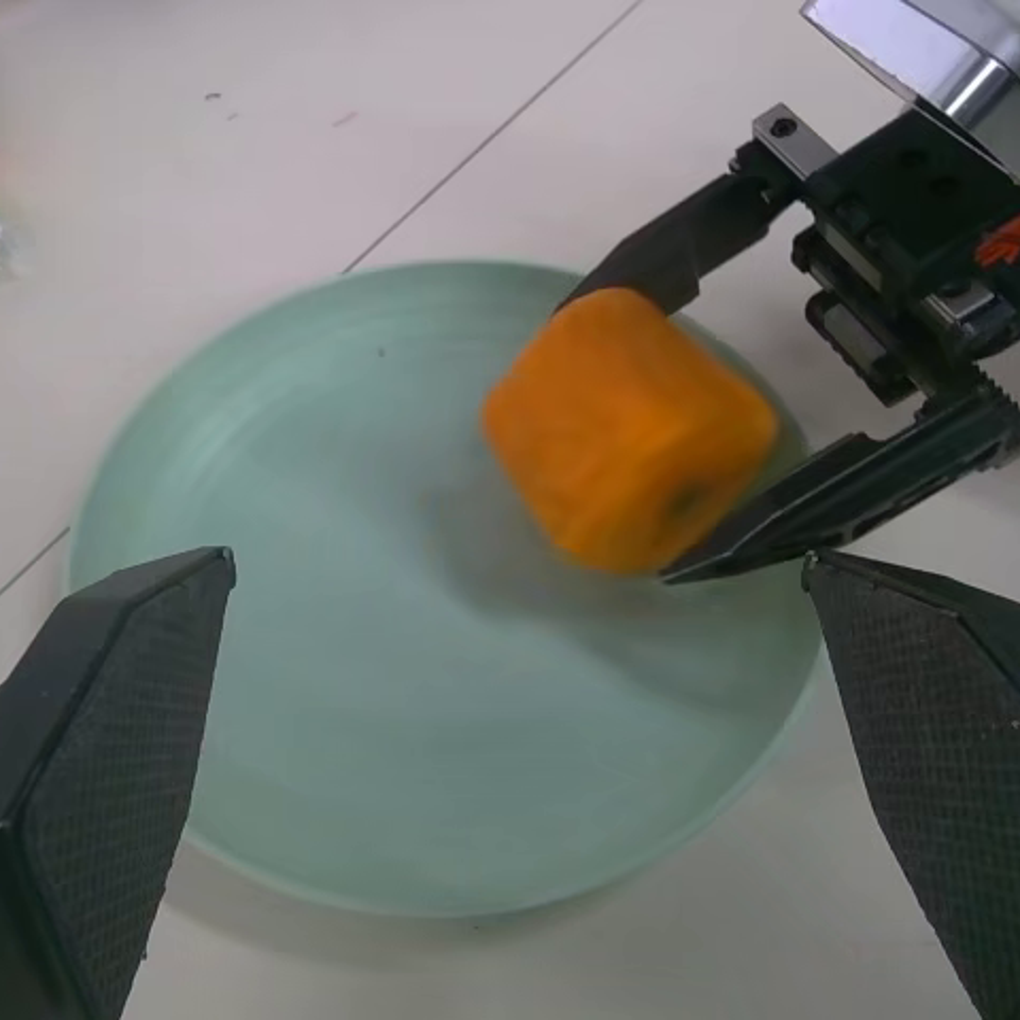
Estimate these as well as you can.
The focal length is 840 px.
Q1. What's the z-distance of the plate at <317, 702> from the camera?
A1. 8 in

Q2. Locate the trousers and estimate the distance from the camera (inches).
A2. No trousers in this image

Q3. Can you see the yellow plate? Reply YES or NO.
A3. NO

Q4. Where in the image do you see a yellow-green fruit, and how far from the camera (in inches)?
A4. Yellow-green fruit not visible

